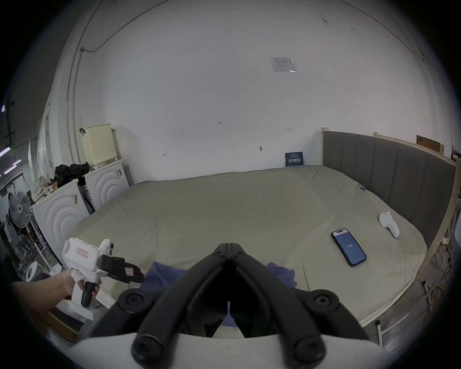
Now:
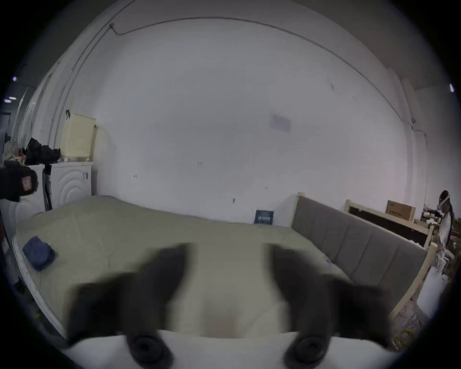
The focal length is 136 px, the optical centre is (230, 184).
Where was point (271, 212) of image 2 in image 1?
[300, 153]
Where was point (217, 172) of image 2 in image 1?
[237, 126]
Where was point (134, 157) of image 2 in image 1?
[157, 139]
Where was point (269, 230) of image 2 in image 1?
[300, 169]
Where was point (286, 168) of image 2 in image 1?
[303, 106]
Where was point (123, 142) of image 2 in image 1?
[143, 131]
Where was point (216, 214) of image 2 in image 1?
[247, 166]
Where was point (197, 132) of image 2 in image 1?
[207, 96]
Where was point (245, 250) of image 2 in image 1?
[278, 187]
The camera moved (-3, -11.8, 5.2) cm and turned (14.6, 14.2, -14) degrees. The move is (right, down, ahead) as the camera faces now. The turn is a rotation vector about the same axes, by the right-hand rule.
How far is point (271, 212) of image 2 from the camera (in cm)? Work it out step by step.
In image 1: (300, 153)
Lens distortion: too large to triangulate
Depth by eye: about 126.4 cm
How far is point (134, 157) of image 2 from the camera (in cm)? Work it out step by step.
In image 1: (157, 139)
Lens distortion: too large to triangulate
Depth by eye: about 111.5 cm
